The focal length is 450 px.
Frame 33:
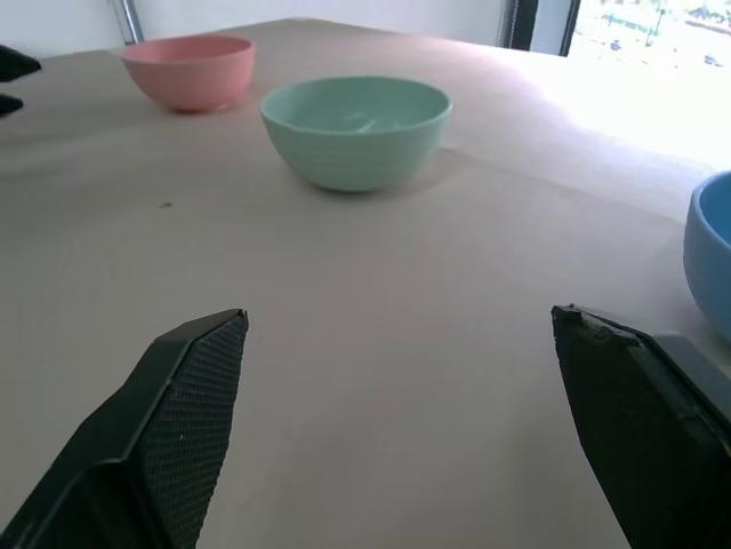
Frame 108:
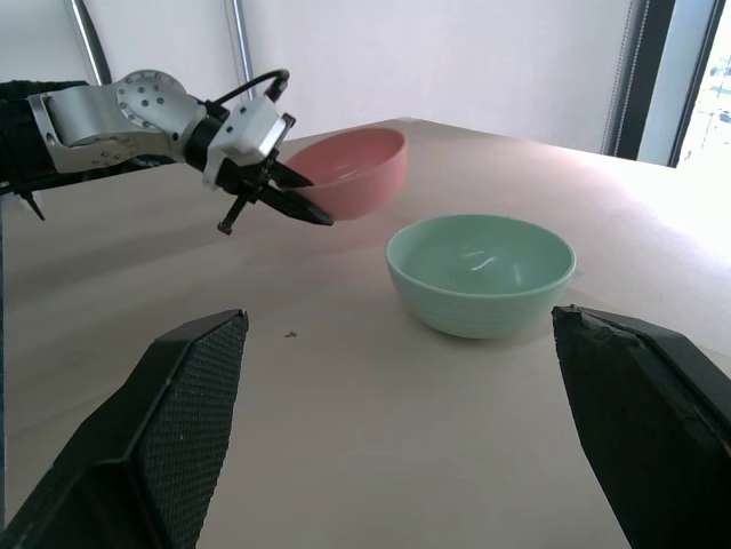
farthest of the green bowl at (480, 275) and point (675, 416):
the green bowl at (480, 275)
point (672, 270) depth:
38.5 centimeters
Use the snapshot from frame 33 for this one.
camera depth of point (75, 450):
5.8 centimeters
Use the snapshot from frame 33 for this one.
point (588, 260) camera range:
25.1 centimeters
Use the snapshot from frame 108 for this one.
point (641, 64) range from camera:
93.9 centimeters
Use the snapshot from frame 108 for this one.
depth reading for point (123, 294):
39.0 centimeters
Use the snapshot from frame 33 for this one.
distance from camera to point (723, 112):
44.3 centimeters
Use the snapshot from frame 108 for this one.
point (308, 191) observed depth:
43.0 centimeters
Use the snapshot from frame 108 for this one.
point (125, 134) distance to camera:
36.4 centimeters
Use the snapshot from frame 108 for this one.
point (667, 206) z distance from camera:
51.1 centimeters
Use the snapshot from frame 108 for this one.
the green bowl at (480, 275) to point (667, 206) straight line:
29.6 centimeters
